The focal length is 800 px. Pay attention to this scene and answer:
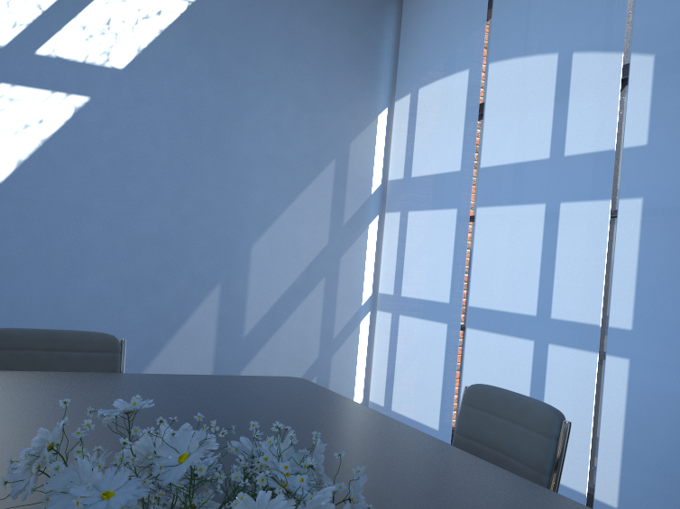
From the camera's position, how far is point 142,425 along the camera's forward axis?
202cm

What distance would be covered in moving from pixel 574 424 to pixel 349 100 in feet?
10.4

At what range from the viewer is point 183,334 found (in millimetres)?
5668

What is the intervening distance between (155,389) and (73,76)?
3.43 m

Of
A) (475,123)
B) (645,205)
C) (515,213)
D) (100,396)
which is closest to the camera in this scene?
(100,396)

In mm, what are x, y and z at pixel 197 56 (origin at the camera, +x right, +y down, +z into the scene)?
(-1000, -1392, 5664)

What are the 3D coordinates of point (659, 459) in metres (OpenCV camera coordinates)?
(1.40, 0.90, 3.45)

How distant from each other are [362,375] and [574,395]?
2464 millimetres

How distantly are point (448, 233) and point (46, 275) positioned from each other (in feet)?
8.69

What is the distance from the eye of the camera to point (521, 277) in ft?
14.7

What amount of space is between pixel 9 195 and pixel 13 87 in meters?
0.69

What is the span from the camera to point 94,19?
5.39 meters

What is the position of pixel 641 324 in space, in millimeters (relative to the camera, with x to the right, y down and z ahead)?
(1386, 323, 3615)

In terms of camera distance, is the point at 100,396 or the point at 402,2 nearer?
the point at 100,396

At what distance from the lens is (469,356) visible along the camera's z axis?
4907 mm

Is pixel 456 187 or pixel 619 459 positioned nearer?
pixel 619 459

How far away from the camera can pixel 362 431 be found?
2160mm

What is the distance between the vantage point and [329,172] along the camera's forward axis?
6.08 meters

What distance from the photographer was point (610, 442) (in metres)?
3.74

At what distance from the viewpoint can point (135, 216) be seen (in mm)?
5524

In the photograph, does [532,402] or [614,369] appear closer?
[532,402]

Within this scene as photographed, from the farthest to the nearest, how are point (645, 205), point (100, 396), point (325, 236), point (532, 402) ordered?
point (325, 236) → point (645, 205) → point (100, 396) → point (532, 402)

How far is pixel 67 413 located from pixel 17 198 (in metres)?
3.51
